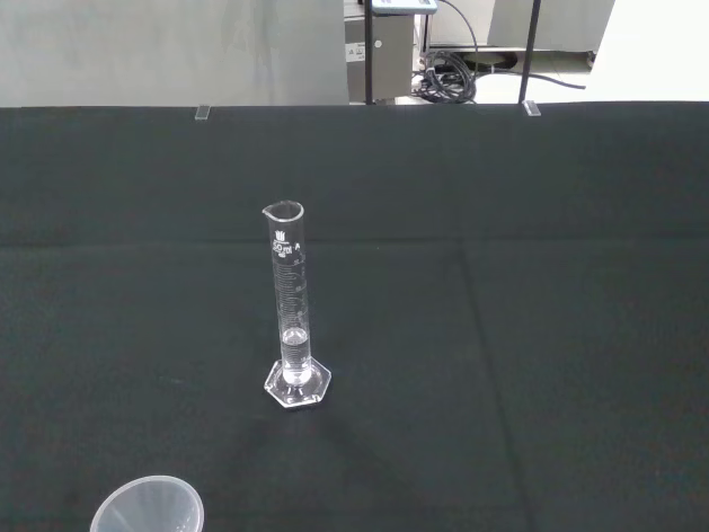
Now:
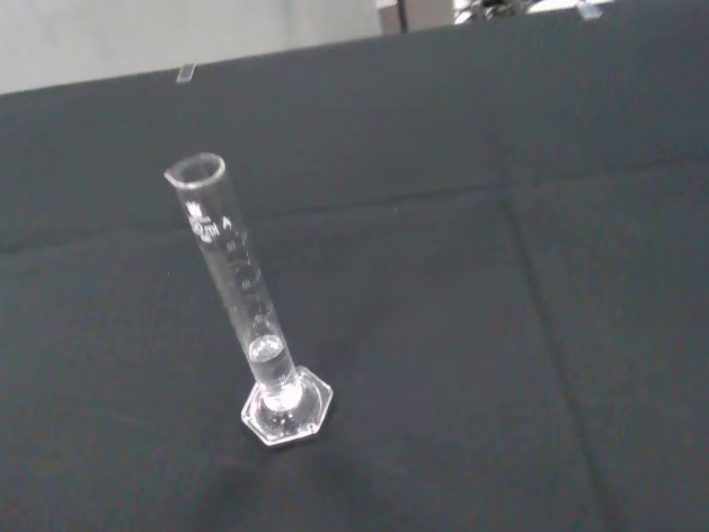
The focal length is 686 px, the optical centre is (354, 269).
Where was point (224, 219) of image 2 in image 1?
[297, 244]
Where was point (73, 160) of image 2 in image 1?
[108, 175]
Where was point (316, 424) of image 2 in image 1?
[319, 396]
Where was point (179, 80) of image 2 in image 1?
[197, 118]
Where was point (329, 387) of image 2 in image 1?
[329, 371]
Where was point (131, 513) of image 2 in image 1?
[183, 446]
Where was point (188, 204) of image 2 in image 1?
[277, 232]
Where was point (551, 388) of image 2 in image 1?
[485, 385]
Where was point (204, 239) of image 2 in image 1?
[280, 255]
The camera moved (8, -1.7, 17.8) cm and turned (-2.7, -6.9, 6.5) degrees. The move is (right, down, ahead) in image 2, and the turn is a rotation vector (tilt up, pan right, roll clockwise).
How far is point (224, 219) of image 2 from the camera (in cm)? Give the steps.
Same point in image 1: (297, 244)
Lens distortion: small
With the camera's turn undone = (297, 244) rotated by (2.7, 6.9, -6.5) degrees = (375, 214)
Parallax in x = 375 − 224 = 151 px
Pixels from centre = 375 − 354 = 21 px
Depth = (focal length × move right − pixels from centre × move ahead) / parallax = (686 × 8 − 21 × 17.8) / 151 = (5488 − 373.8) / 151 = 5114.2 / 151 = 33.9 cm
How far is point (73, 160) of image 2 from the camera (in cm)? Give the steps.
Same point in image 1: (108, 175)
Lens distortion: small
With the camera's turn undone = (108, 175) rotated by (2.7, 6.9, -6.5) degrees = (186, 169)
Parallax in x = 186 − 73 = 113 px
Pixels from centre = 186 − 354 = -168 px
Depth = (focal length × move right − pixels from centre × move ahead) / parallax = (686 × 8 − (-168) × 17.8) / 113 = (5488 − (-2990.4)) / 113 = 8478.4 / 113 = 75.0 cm
